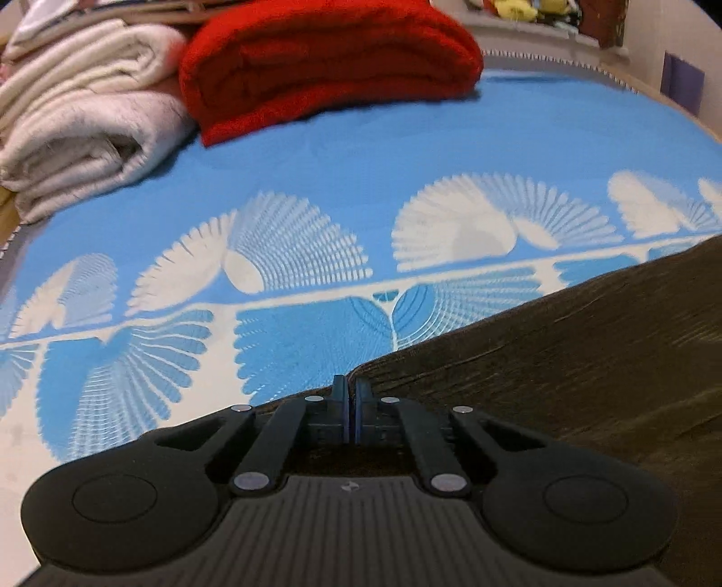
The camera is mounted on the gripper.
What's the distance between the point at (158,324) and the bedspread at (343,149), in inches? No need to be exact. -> Roughly 14 inches.
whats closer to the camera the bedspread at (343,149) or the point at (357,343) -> The point at (357,343), by the look of it.
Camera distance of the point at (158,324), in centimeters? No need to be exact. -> The depth is 30 centimeters.
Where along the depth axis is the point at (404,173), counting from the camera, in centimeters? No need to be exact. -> Maybe 42 centimeters.
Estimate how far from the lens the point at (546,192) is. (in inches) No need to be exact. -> I'd say 15 inches.
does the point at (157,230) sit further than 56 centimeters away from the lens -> no
